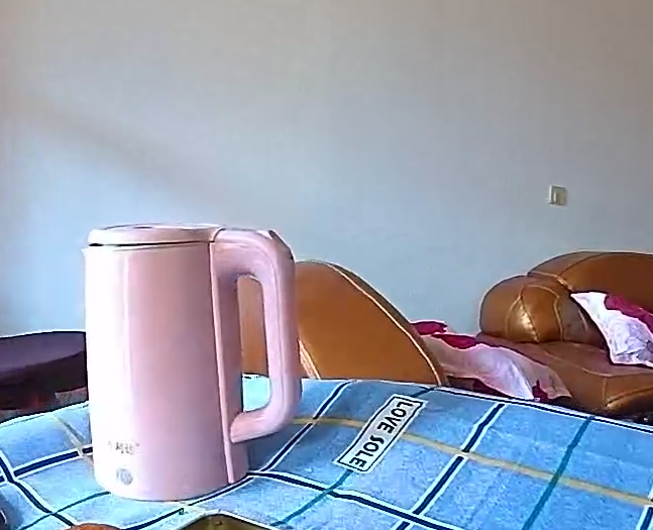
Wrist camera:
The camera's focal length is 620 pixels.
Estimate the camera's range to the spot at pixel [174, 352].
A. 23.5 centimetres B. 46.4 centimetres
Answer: B
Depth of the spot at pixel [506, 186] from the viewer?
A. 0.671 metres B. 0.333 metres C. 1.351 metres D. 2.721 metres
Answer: D
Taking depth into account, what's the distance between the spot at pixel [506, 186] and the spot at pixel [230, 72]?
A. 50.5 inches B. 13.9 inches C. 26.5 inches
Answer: A
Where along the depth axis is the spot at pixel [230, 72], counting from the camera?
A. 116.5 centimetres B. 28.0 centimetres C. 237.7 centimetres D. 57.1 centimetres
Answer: C
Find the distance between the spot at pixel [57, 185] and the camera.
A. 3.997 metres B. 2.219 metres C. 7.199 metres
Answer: B
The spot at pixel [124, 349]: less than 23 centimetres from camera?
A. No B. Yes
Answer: A
